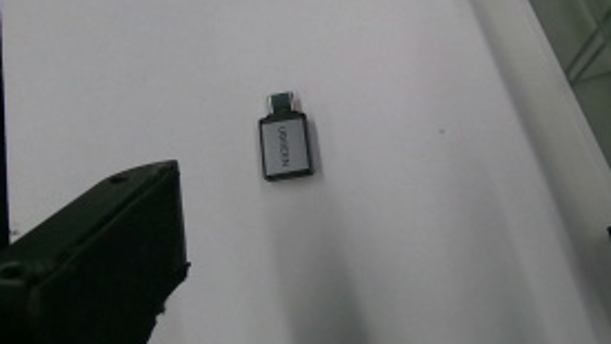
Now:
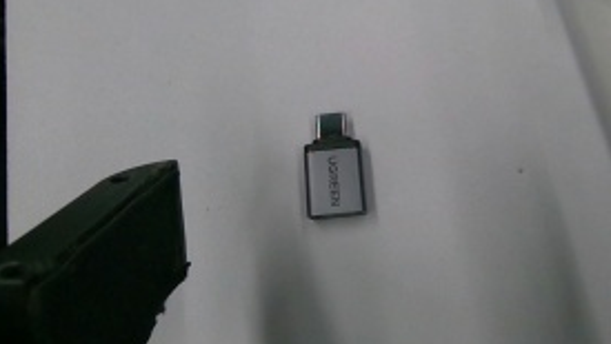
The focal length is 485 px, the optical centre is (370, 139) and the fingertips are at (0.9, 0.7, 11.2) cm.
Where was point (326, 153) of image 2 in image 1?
[277, 124]
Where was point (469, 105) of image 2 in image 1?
[397, 80]
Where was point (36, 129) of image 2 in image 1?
[33, 125]
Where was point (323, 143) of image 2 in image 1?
[274, 116]
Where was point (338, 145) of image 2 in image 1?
[287, 117]
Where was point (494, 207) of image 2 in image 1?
[422, 162]
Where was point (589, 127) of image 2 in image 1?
[498, 93]
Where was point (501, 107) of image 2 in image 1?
[423, 81]
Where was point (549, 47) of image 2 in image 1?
[462, 30]
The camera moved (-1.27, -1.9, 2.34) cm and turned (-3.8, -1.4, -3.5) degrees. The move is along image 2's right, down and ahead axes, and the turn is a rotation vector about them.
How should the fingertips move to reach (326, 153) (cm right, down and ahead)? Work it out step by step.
Same point in image 1: (277, 124)
Lens distortion: small
Without the rotation = (277, 124) rotated by (3.8, 1.4, 3.5) degrees = (291, 87)
Parallax in y = 87 - 153 = -66 px
Pixels from centre = 87 - 139 = -52 px
Depth = (focal length × move down - pixels from centre × move ahead) / parallax = (485 × (-1.9) - (-52) × 2.34) / (-66) = (-921.5 - (-121.68)) / (-66) = -799.82 / (-66) = 12.1 cm
Right of the camera = (x - centre x) × depth / focal length = (326 - 370) × 12.1 / 485 = -1.1 cm
Down from the camera = (y - centre y) × depth / focal length = (153 - 139) × 12.1 / 485 = 0.3 cm
From the fingertips = (right, down, depth) - fingertips = (-1.1, 0.3, 12.1) - (0.9, 0.7, 11.2) = (-2.0, -0.4, 0.9) cm
Between the fingers? maybe
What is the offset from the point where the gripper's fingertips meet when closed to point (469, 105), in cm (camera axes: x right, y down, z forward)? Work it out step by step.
Same point in image 1: (397, 80)
Lens distortion: small
Without the rotation = (397, 80) rotated by (3.8, 1.4, 3.5) degrees = (414, 49)
Parallax in y = 49 - 105 = -56 px
Pixels from centre = 49 - 139 = -90 px
Depth = (focal length × move down - pixels from centre × move ahead) / parallax = (485 × (-1.9) - (-90) × 2.34) / (-56) = (-921.5 - (-210.6)) / (-56) = -710.9 / (-56) = 12.7 cm
Right of the camera = (x - centre x) × depth / focal length = (469 - 370) × 12.7 / 485 = 2.6 cm
Down from the camera = (y - centre y) × depth / focal length = (105 - 139) × 12.7 / 485 = -0.9 cm
From the fingertips = (right, down, depth) - fingertips = (2.6, -0.9, 12.7) - (0.9, 0.7, 11.2) = (1.7, -1.6, 1.5) cm
Between the fingers? no
